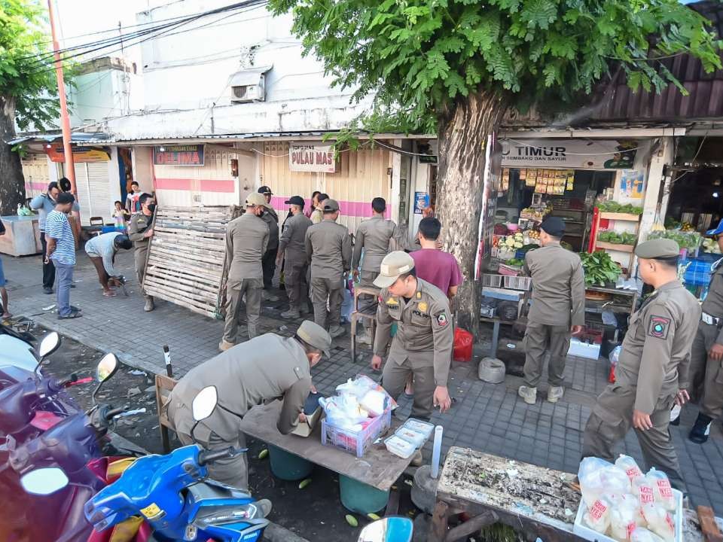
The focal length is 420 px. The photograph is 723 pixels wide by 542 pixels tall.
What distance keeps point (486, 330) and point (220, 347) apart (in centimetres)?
444

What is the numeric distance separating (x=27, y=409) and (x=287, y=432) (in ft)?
6.06

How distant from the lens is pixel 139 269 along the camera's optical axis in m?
8.46

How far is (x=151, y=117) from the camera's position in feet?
40.4

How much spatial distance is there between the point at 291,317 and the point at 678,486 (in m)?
6.14

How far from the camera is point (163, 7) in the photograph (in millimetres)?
12737

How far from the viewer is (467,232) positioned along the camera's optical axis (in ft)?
20.9

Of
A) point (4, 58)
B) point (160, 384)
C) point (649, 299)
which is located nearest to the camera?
point (649, 299)

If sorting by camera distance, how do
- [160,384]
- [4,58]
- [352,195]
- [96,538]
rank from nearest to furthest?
1. [96,538]
2. [160,384]
3. [352,195]
4. [4,58]

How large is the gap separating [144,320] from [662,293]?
7.80 meters

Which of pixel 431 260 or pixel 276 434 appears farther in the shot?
pixel 431 260

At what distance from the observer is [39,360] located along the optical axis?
3389mm

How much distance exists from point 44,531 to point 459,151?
5.92m

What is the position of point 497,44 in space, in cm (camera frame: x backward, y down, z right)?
(-463, -247, 148)

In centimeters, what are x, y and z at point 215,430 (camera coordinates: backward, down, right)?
(-306, 116, -106)

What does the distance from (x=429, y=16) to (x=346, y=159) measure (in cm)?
493

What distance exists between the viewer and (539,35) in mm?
4549

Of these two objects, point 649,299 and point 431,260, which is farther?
point 431,260

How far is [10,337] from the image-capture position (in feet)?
13.4

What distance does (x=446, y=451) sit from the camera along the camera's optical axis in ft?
14.2

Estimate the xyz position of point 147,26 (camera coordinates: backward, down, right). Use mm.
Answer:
(-13130, -7604, -6646)

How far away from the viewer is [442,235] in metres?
6.48

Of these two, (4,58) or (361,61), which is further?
(4,58)
